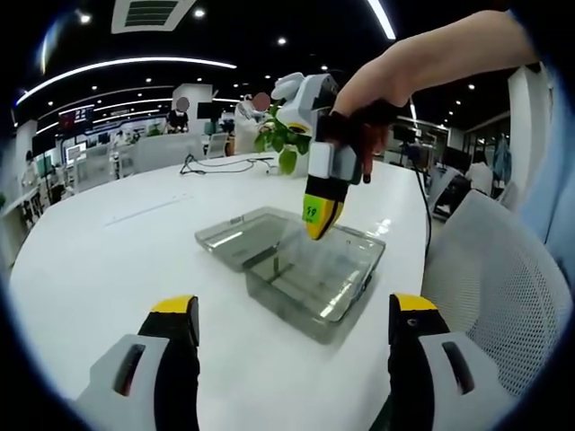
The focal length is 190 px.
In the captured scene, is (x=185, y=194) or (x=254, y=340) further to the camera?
(x=185, y=194)

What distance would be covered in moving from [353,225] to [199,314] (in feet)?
1.093

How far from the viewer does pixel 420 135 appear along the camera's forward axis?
3.938 meters

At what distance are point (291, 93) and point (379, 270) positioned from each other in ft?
0.886

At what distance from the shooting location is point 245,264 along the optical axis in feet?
0.643

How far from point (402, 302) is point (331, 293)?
0.456 feet

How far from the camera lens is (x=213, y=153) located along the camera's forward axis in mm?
2693

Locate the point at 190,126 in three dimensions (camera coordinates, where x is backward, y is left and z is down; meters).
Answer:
(-3.421, 2.235, -1.943)

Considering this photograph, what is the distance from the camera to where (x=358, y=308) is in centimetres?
19.4

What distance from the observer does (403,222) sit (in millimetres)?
425

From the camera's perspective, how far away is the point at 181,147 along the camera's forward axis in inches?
39.68

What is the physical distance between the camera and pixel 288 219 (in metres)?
0.335

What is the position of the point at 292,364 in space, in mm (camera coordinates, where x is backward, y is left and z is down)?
(-130, 0, 134)

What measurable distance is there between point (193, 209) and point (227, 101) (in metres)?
5.518

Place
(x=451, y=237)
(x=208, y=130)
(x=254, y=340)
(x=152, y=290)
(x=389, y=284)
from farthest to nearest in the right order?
(x=208, y=130) > (x=451, y=237) > (x=389, y=284) > (x=152, y=290) > (x=254, y=340)

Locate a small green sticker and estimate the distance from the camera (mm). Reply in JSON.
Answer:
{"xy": [312, 212], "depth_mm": 185}

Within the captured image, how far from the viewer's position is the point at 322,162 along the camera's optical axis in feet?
0.534

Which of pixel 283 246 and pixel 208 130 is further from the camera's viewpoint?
pixel 208 130
